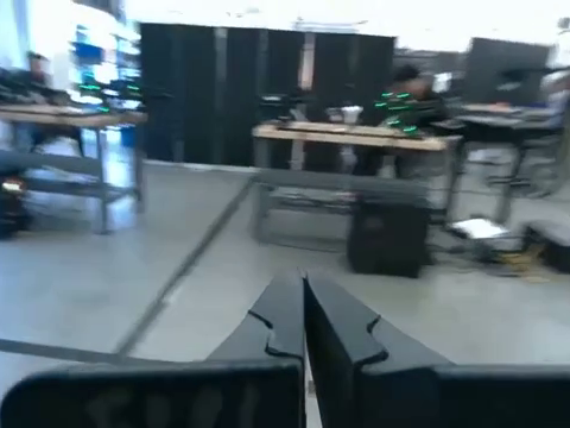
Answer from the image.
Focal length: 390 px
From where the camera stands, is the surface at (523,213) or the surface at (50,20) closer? the surface at (50,20)
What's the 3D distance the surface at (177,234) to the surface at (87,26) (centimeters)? roughly 233 centimeters
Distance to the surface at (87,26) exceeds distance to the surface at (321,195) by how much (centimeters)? roughly 68 centimeters
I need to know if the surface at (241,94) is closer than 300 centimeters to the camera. no
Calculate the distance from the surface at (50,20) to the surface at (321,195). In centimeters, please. roughly 271 centimeters
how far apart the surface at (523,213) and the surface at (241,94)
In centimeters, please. roughly 320 centimeters
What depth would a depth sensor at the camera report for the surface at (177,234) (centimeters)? roughly 283 centimeters
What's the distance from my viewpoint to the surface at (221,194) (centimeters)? roughly 388 centimeters
